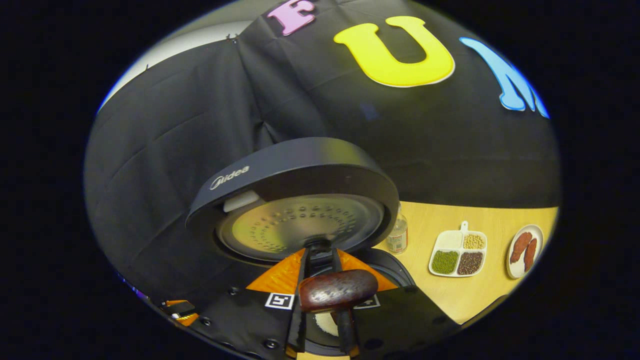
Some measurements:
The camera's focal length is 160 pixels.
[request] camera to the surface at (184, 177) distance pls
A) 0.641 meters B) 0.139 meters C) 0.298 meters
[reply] A
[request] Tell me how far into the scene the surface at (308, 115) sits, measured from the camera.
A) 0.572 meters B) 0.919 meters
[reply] A
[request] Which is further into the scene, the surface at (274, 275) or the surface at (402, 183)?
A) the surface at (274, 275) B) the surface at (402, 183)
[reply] B
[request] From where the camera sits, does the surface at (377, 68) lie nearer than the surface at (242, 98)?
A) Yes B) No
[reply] A
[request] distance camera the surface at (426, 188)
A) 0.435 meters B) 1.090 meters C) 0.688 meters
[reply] A
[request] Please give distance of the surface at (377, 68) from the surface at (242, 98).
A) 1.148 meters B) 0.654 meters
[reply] B
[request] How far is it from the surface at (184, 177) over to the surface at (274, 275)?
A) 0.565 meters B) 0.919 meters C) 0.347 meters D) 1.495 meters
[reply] B
